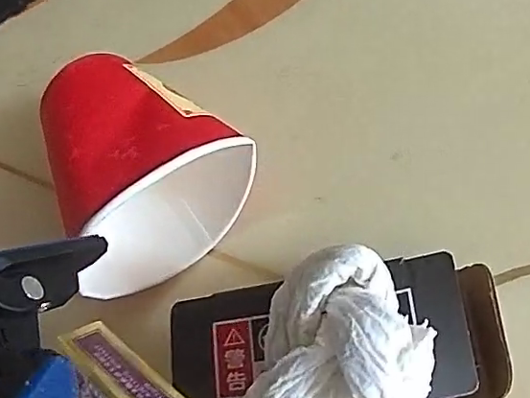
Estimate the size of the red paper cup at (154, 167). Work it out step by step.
Physical size ≈ 9.2 cm
Opposite edges: (126, 59), (181, 271)
Apparent size = √((181 - 126)² + (271 - 59)²) = 219 px
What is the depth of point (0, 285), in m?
0.13
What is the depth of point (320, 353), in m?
0.15
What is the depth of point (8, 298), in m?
0.13
